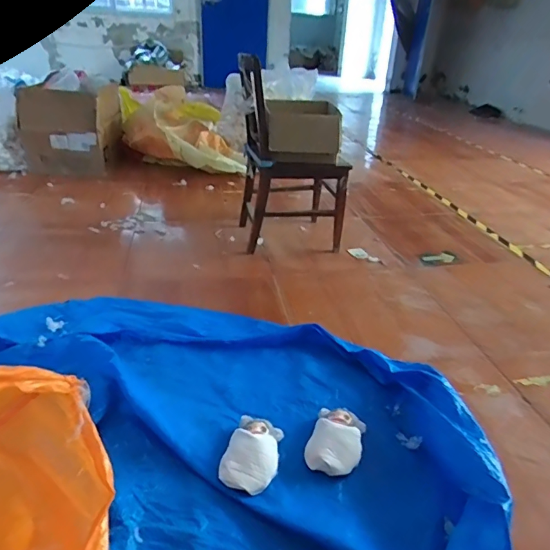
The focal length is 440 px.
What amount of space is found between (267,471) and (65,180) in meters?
2.16

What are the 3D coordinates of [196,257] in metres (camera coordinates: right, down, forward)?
(-0.330, -0.074, 1.843)

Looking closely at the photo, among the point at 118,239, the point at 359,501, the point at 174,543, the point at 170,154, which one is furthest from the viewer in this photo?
the point at 170,154

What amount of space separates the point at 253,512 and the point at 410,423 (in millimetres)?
443

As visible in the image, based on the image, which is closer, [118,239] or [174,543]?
[174,543]

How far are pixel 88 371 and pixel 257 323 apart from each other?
0.52 metres

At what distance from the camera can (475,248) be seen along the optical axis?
2.00m

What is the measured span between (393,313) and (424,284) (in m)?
0.25

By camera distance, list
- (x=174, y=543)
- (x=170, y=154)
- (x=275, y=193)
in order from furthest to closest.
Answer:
(x=170, y=154) > (x=275, y=193) > (x=174, y=543)

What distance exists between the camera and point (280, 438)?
1.07 metres

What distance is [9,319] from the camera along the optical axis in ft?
4.41

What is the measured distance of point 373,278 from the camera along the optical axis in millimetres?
1764

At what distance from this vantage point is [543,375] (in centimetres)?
131.5

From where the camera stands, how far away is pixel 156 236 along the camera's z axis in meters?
2.00

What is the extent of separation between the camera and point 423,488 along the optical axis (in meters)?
0.97

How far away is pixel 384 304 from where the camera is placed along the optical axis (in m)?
1.63

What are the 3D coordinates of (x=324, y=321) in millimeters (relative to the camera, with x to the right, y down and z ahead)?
(174, 160, 1532)

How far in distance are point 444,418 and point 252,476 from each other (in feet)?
1.51

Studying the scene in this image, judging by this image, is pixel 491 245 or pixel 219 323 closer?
pixel 219 323

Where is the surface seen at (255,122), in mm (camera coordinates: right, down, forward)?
(-76, -588, 1692)

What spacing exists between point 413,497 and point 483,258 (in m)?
1.26

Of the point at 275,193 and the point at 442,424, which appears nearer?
the point at 442,424

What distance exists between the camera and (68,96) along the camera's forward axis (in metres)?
2.31
